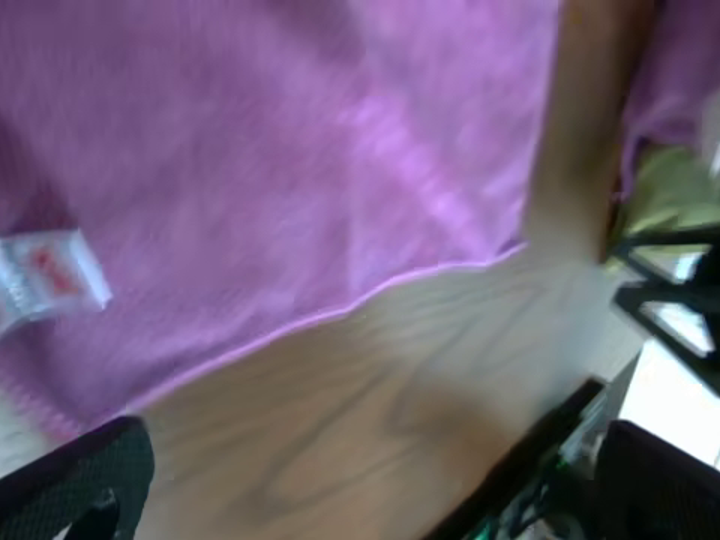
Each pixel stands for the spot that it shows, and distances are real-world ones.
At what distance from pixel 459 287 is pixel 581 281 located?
0.24 metres

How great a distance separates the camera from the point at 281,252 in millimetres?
179

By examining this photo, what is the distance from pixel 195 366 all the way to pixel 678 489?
14.1 cm

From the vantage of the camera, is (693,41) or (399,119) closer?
(399,119)

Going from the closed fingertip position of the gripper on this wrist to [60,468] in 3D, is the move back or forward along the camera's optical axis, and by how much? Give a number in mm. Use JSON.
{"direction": "back", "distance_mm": 24}

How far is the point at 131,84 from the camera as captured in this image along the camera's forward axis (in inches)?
5.06

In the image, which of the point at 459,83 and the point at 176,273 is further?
the point at 459,83

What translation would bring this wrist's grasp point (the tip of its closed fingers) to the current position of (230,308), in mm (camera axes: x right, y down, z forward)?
(-46, -21, 75)

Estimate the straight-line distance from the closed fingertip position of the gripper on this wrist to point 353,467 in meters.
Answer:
0.20

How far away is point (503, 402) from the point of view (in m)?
0.43

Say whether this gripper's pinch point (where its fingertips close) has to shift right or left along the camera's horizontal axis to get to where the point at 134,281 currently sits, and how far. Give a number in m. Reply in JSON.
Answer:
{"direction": "left", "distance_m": 0.067}

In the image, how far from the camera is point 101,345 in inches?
5.65

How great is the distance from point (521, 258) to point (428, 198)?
0.489ft

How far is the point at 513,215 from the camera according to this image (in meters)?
0.31

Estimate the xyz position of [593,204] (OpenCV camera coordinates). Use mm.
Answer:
(207, -58, 427)

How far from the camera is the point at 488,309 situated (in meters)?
0.34

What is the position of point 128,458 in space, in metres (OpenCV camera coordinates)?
(-0.042, 0.034, 0.088)

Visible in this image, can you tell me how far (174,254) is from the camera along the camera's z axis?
0.494ft

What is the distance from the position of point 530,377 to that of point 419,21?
361 millimetres

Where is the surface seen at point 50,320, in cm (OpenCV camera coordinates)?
(-8.3, 1.3, 13.1)

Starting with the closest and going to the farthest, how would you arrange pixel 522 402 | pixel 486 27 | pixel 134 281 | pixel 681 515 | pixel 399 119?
pixel 681 515 → pixel 134 281 → pixel 399 119 → pixel 486 27 → pixel 522 402

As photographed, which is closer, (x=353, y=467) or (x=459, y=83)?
(x=459, y=83)

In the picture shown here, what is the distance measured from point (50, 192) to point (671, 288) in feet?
0.92

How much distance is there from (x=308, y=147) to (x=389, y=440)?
196mm

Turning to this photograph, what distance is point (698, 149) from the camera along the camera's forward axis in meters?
0.42

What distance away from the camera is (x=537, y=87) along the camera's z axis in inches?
10.71

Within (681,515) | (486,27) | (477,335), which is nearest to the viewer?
(681,515)
